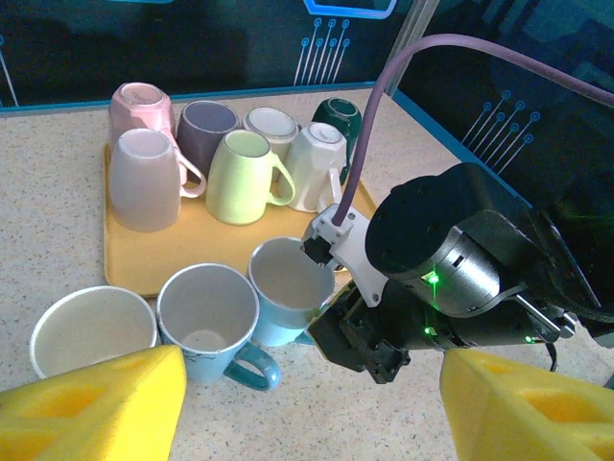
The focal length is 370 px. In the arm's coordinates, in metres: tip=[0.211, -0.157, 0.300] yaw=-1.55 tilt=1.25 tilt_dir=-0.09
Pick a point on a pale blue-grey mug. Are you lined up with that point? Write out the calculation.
Pale blue-grey mug: pixel (207, 311)
Where the gripper would land, going straight down: below the picture
Gap right in the picture ≈ -0.032 m
Gap up in the picture ≈ 0.153 m
Picture right, in the arm's axes = (cos(yaw), sin(yaw)) = (cos(-1.55), sin(-1.55)) = (0.021, -1.000)
Picture up, in the arm's axes = (-sin(yaw), cos(yaw)) = (1.000, 0.021)
Move = gap right × picture right + gap up × picture up = -0.032 × (0.021, -1.000) + 0.153 × (1.000, 0.021) = (0.152, 0.035) m
Target = tip + move = (0.211, -0.157) + (0.152, 0.035) = (0.363, -0.122) m
Length of the move = √(0.152² + 0.035²) = 0.156 m
Lined up (within 0.02 m)? 0.156 ≥ 0.02, so no
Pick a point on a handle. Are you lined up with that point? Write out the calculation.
Handle: pixel (250, 354)
Where the gripper would land, going straight down: below the picture
Gap right in the picture ≈ 0.009 m
Gap up in the picture ≈ 0.095 m
Picture right, in the arm's axes = (cos(yaw), sin(yaw)) = (cos(-1.55), sin(-1.55)) = (0.021, -1.000)
Picture up, in the arm's axes = (-sin(yaw), cos(yaw)) = (1.000, 0.021)
Move = gap right × picture right + gap up × picture up = 0.009 × (0.021, -1.000) + 0.095 × (1.000, 0.021) = (0.095, -0.007) m
Target = tip + move = (0.211, -0.157) + (0.095, -0.007) = (0.306, -0.164) m
Length of the move = √(0.095² + (-0.007)²) = 0.095 m
Lined up (within 0.02 m)? 0.095 ≥ 0.02, so no
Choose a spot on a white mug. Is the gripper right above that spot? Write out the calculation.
White mug: pixel (317, 154)
Where the gripper would land, going straight down: below the picture
Gap right in the picture ≈ 0.062 m
Gap up in the picture ≈ 0.365 m
Picture right, in the arm's axes = (cos(yaw), sin(yaw)) = (cos(-1.55), sin(-1.55)) = (0.021, -1.000)
Picture up, in the arm's axes = (-sin(yaw), cos(yaw)) = (1.000, 0.021)
Move = gap right × picture right + gap up × picture up = 0.062 × (0.021, -1.000) + 0.365 × (1.000, 0.021) = (0.366, -0.054) m
Target = tip + move = (0.211, -0.157) + (0.366, -0.054) = (0.577, -0.211) m
Length of the move = √(0.366² + (-0.054)²) = 0.370 m
Lined up (within 0.02 m)? 0.370 ≥ 0.02, so no
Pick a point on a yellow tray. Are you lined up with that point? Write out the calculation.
Yellow tray: pixel (141, 261)
Where the gripper would land, going straight down: below the picture
Gap right in the picture ≈ -0.116 m
Gap up in the picture ≈ 0.222 m
Picture right, in the arm's axes = (cos(yaw), sin(yaw)) = (cos(-1.55), sin(-1.55)) = (0.021, -1.000)
Picture up, in the arm's axes = (-sin(yaw), cos(yaw)) = (1.000, 0.021)
Move = gap right × picture right + gap up × picture up = -0.116 × (0.021, -1.000) + 0.222 × (1.000, 0.021) = (0.220, 0.121) m
Target = tip + move = (0.211, -0.157) + (0.220, 0.121) = (0.431, -0.036) m
Length of the move = √(0.220² + 0.121²) = 0.251 m
Lined up (within 0.02 m)? 0.251 ≥ 0.02, so no
